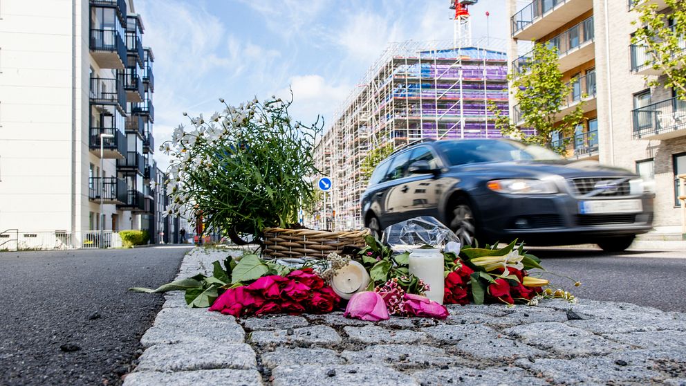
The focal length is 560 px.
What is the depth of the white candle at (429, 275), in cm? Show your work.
Opposite edges: (436, 248), (436, 302)
True size: about 27.3 cm
Size in the image = 302 - 248 = 54 px
Depth = focal length * true size / size in the image = 560 * 27.3 / 54 = 283.1 cm
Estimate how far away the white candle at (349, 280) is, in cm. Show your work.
Opposite edges: (334, 292), (365, 269)
True size: about 19.3 cm
Size in the image = sqrt((365 - 334)^2 + (292 - 269)^2) = 39 px
Depth = focal length * true size / size in the image = 560 * 19.3 / 39 = 277.1 cm
